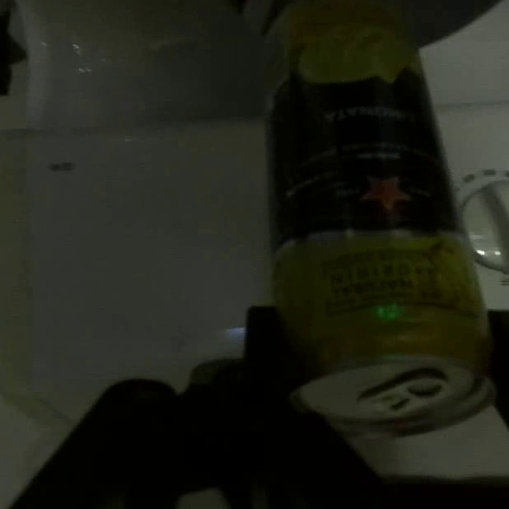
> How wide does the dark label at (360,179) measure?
roughly 46 mm
